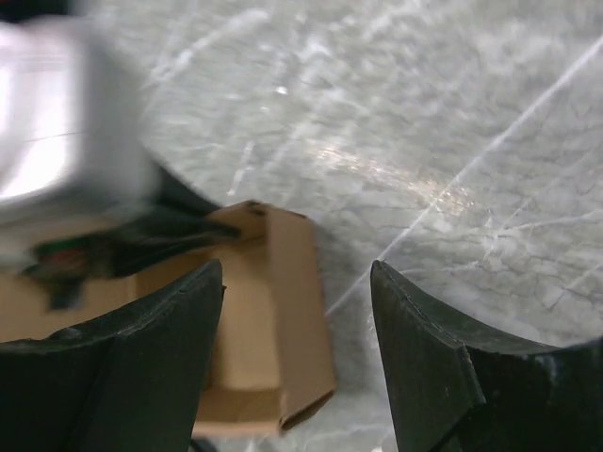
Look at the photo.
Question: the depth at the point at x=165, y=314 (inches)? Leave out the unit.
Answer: 3.6

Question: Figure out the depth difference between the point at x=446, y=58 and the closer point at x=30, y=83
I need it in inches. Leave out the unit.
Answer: 5.6

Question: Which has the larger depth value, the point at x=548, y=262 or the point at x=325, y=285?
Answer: point at x=325, y=285

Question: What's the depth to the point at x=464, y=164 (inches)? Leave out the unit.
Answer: 8.0

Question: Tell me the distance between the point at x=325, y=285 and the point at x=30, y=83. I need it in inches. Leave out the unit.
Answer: 7.4

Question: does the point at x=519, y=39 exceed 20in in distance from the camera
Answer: No.

